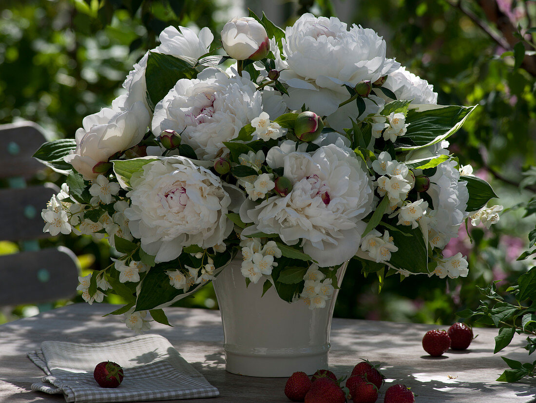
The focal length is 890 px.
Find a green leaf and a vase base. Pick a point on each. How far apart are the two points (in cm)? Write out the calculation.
Green leaf: at (433, 125), depth ≈ 100.0 cm
Vase base: at (274, 364), depth ≈ 105.1 cm
Gap across the image ≈ 33.0 cm
Depth gap = 105.1 − 100.0 = 5.1 cm
Straight-line distance = √(gap across the image² + depth gap²) = √(33.0² + 5.1²) = 33.4 cm
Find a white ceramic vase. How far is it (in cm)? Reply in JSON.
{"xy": [270, 328], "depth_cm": 103.5}
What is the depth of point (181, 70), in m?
1.024
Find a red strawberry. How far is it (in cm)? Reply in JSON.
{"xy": [369, 372], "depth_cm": 99.2}
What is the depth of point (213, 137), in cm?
94.4
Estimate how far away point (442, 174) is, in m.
0.973
